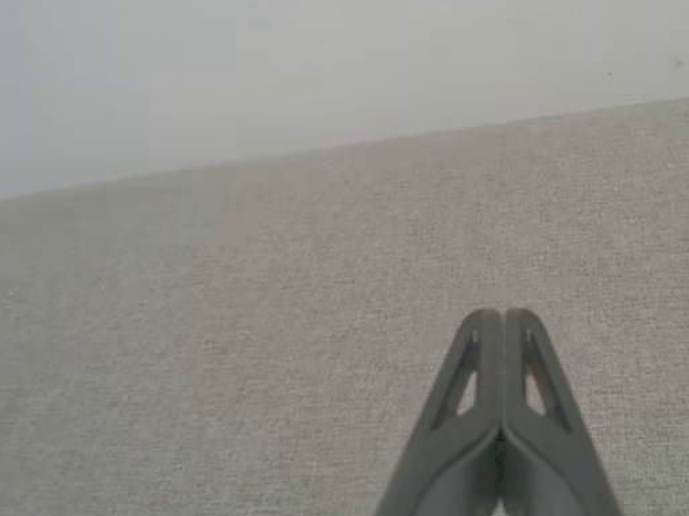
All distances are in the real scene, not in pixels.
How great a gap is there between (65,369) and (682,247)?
0.932ft

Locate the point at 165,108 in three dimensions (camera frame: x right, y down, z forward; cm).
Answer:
(-18.3, -15.8, 75.8)

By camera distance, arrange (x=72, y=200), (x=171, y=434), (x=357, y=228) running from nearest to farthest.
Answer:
(x=171, y=434), (x=357, y=228), (x=72, y=200)

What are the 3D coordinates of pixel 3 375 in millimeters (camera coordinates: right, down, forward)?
(-156, 55, 350)

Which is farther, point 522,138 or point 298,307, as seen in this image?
point 522,138

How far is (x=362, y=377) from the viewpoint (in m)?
0.265

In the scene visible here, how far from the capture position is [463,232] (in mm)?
326

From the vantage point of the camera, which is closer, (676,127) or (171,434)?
(171,434)

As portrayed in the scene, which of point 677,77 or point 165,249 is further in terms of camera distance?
point 677,77

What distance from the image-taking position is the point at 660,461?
193 mm

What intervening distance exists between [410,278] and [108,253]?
203 millimetres

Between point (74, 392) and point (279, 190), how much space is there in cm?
17.5

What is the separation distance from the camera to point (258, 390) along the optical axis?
28.0 cm

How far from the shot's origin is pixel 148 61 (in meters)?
0.732

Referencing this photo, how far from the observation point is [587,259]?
0.277m

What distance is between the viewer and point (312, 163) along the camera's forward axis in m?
0.471

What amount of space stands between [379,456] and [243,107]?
0.561 metres

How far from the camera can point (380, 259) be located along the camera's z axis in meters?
0.327

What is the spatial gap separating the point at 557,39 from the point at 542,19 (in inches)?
0.93

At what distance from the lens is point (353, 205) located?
0.385 m

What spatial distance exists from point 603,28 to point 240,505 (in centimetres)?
53.6

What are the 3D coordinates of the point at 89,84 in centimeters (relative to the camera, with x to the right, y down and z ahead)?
(-25.8, -18.1, 76.5)

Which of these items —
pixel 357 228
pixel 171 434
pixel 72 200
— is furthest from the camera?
pixel 72 200
